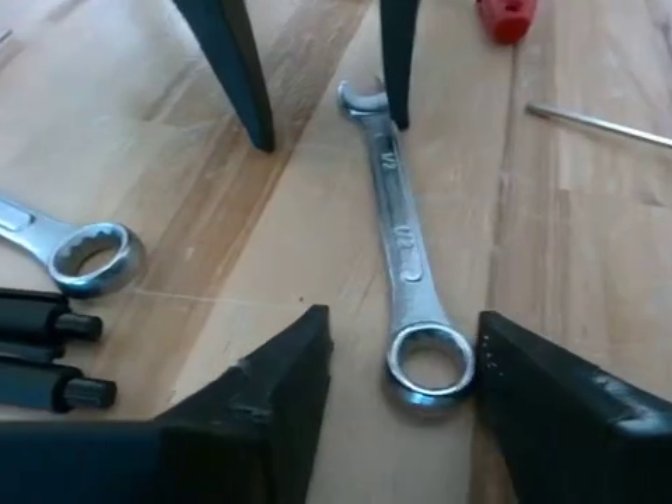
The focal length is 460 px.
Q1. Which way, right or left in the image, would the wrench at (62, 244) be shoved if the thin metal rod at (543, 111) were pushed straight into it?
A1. left

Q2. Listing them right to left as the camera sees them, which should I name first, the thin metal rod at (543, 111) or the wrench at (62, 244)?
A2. the thin metal rod

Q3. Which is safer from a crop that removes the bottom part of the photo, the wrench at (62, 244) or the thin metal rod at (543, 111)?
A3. the thin metal rod

